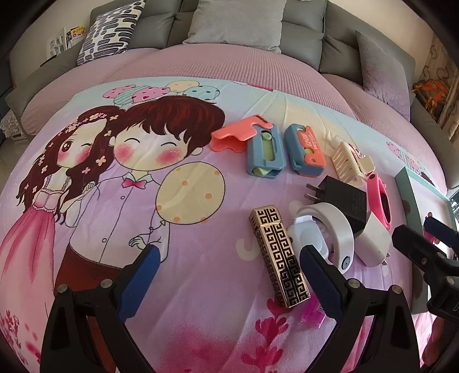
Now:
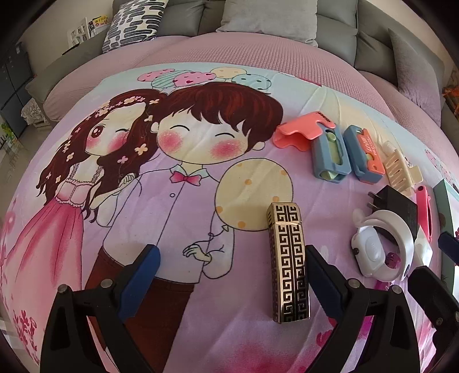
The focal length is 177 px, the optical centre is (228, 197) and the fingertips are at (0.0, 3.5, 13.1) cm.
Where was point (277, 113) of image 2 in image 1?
[218, 120]
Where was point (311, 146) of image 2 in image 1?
[246, 147]
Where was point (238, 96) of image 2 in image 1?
[185, 108]
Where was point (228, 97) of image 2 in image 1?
[176, 110]
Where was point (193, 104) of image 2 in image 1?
[145, 119]
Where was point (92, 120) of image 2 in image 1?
[63, 136]
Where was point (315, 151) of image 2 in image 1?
[248, 151]
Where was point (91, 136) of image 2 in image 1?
[61, 150]
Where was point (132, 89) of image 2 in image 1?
[97, 106]
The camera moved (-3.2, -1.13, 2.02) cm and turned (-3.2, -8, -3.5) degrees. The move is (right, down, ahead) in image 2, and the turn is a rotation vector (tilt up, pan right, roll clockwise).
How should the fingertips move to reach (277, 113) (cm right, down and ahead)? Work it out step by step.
Match in image 1: (218, 120)
Lens distortion: too large to triangulate
Depth by eye ≈ 17.4 cm
Right of the camera ≈ 5.3 cm
Down from the camera ≈ -9.3 cm
From the fingertips = (right, down, depth) - fingertips = (5.3, -9.3, 17.4) - (0.0, 3.5, 13.1) = (5.3, -12.8, 4.3) cm
Would closing now pinch that exact spot? no
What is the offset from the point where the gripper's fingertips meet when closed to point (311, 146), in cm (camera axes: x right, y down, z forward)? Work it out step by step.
Match in image 1: (246, 147)
Lens distortion: too large to triangulate
Depth by eye ≈ 14.8 cm
Right of the camera ≈ 7.8 cm
Down from the camera ≈ -4.8 cm
From the fingertips = (right, down, depth) - fingertips = (7.8, -4.8, 14.8) - (0.0, 3.5, 13.1) = (7.8, -8.3, 1.7) cm
Would closing now pinch that exact spot? no
